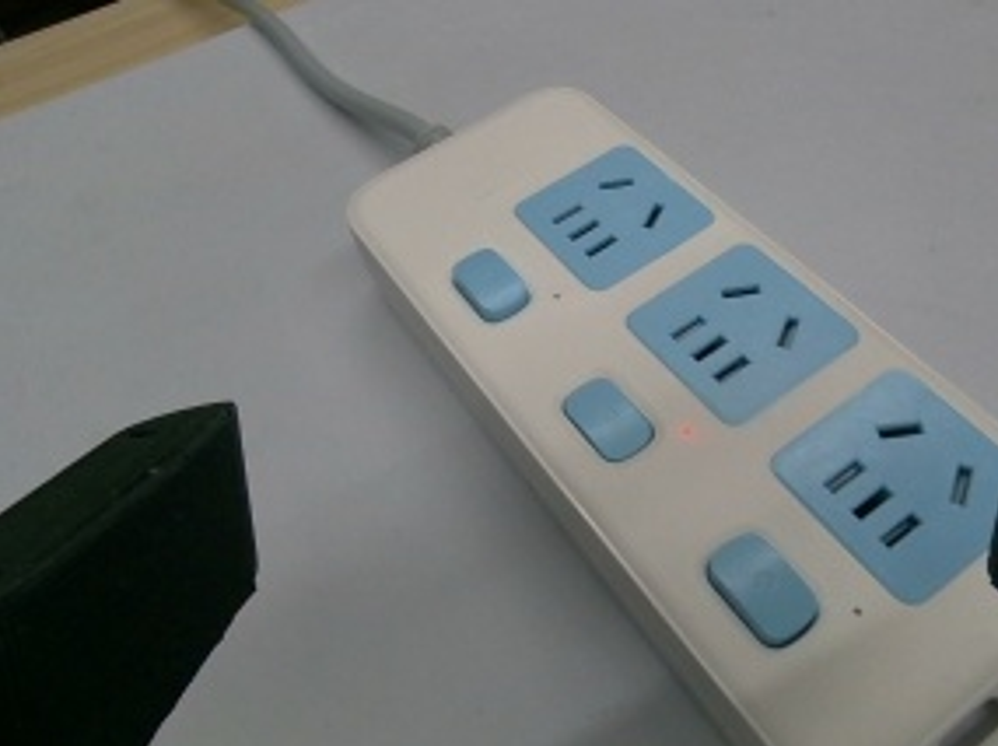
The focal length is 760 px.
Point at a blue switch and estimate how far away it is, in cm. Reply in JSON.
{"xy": [488, 281], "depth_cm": 16.1}
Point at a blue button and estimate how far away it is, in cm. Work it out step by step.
Position in the image: (754, 579)
Endpoints: (725, 545), (800, 633)
Apparent size = √((800 - 725)² + (633 - 545)²) = 116 px
Actual size ≈ 1.8 cm
Distance = focal length · actual size / apparent size = 760 · 1.8 / 116 = 11.8 cm
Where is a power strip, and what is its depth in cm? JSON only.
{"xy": [765, 467], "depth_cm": 13.4}
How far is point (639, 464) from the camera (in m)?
0.14
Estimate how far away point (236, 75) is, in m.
0.26
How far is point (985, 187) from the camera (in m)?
0.20
